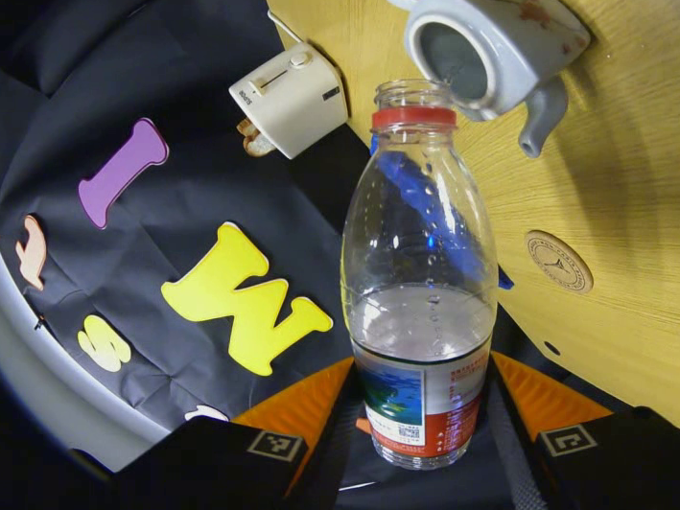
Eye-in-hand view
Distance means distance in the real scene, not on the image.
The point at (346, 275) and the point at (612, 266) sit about 25.8 centimeters from each other.
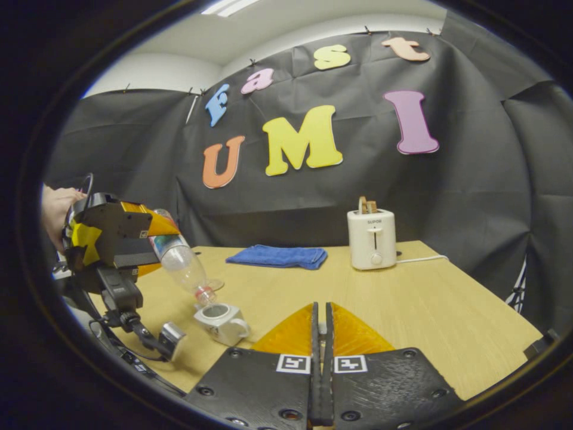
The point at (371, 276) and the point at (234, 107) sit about 124.1 centimeters from each other.
